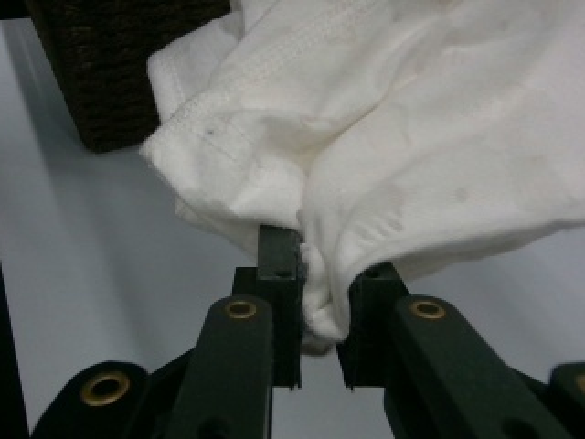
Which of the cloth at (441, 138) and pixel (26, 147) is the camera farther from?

Looks like pixel (26, 147).

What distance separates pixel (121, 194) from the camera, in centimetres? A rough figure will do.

27 cm, roughly.

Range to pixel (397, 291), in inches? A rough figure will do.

Depth: 3 in.

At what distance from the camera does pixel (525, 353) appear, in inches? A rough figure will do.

Close to 9 in.

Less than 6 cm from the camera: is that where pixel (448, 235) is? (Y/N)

N.

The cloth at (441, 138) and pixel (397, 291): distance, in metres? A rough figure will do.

About 0.04 m, straight-line.

